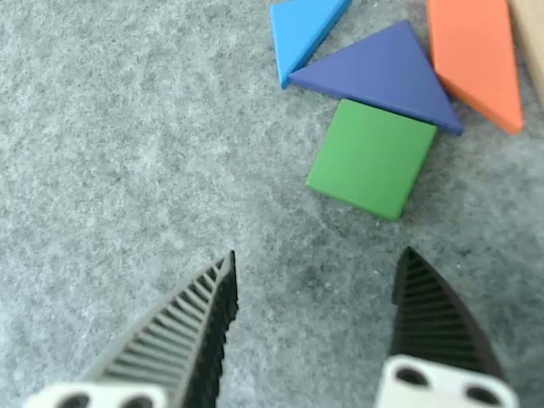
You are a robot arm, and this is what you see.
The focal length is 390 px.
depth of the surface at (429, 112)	0.120 m
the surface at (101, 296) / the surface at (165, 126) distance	0.072 m
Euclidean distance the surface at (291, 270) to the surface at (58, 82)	0.134 m
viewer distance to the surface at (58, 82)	0.174 m
